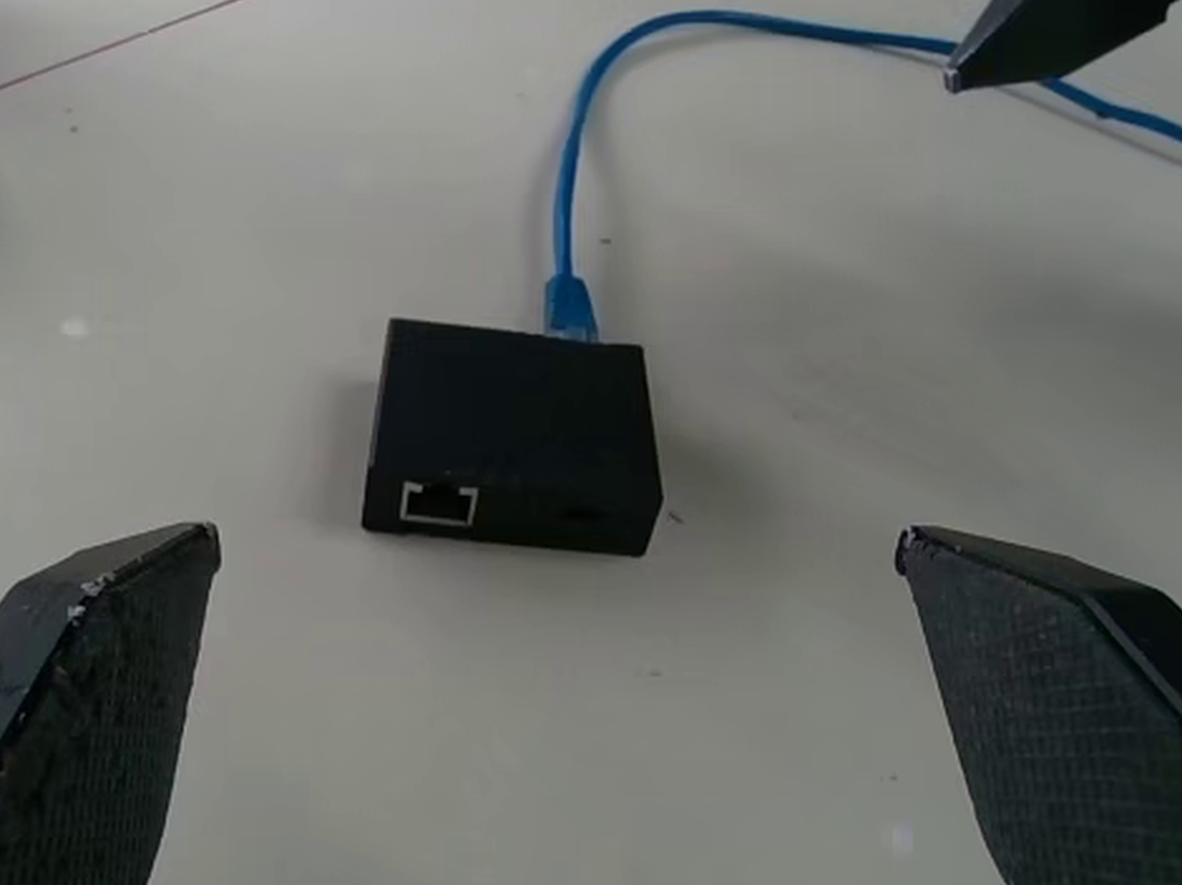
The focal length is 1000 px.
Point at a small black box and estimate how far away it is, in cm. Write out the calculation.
Pixel: (514, 433)
Edge pixels: (376, 424), (656, 453)
Size in the image = √((656 − 376)² + (453 − 424)²) = 281 px
Physical size ≈ 5.4 cm
Distance from the camera = focal length × physical size ÷ size in the image = 1000 × 5.4 ÷ 281 = 19.2 cm
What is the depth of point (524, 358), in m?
0.205
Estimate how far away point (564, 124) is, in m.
0.301
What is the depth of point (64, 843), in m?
0.066
